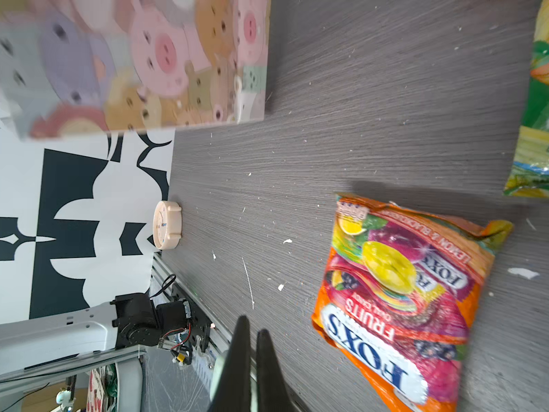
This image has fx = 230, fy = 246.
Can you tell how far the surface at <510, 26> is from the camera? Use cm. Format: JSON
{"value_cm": 17.6}
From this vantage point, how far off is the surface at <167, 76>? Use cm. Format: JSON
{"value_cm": 24.1}
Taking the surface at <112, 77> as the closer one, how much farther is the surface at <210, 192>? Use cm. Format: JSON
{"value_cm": 27.6}
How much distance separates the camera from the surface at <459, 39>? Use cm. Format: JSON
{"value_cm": 19.6}
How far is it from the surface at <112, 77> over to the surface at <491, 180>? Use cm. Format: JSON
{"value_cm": 32.4}
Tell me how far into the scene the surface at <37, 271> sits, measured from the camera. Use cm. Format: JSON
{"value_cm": 55.3}
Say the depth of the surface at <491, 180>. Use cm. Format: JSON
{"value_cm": 17.6}
